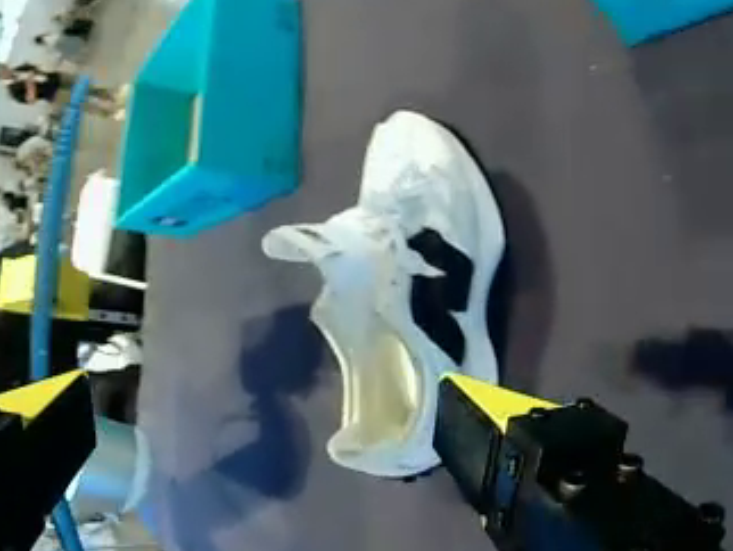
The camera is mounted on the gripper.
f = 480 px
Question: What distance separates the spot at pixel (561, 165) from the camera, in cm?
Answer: 32.9 cm.

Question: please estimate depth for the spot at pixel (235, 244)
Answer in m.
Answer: 0.686 m.

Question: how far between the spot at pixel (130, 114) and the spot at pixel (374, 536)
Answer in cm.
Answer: 79.4 cm.

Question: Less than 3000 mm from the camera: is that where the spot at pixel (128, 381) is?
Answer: Yes.

